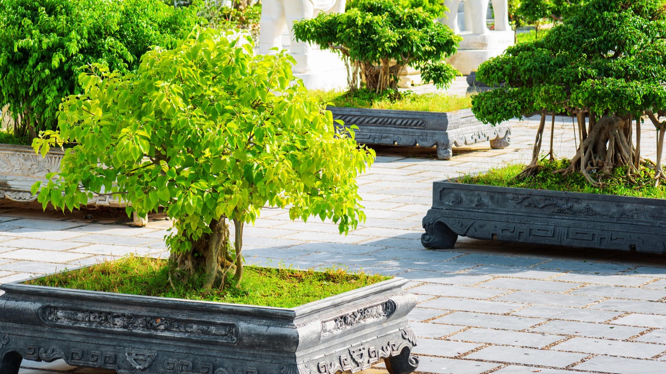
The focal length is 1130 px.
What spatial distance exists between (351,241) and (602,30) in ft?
7.59

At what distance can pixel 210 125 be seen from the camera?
4.56 m

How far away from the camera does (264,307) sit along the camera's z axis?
4471mm

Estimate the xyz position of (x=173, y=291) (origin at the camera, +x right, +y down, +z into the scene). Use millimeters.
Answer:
(-693, 455, 4916)

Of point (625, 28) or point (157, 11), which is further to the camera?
point (157, 11)

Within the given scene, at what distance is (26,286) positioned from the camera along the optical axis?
4.91 m

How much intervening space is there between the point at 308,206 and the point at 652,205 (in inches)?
132

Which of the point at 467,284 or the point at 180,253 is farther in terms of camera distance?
the point at 467,284

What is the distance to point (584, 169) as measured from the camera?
7.87 m

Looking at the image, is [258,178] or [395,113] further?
[395,113]

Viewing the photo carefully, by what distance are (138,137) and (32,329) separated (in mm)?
1059

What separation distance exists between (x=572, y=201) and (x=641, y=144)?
577 centimetres

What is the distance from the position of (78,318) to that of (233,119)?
109 cm

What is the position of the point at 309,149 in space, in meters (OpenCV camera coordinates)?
(-0.10, -0.15, 4.70)

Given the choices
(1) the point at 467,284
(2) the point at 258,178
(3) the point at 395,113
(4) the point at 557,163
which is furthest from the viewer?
(3) the point at 395,113

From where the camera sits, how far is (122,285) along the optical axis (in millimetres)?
5043

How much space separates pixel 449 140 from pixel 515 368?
7.14 metres

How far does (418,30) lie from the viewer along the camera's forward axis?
12.2 meters

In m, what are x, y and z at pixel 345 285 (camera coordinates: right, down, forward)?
(0.06, 0.44, 5.10)

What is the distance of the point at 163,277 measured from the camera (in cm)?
509

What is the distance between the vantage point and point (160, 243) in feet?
26.3

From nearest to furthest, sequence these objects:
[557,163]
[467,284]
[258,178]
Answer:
[258,178] < [467,284] < [557,163]

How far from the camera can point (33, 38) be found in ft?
29.4
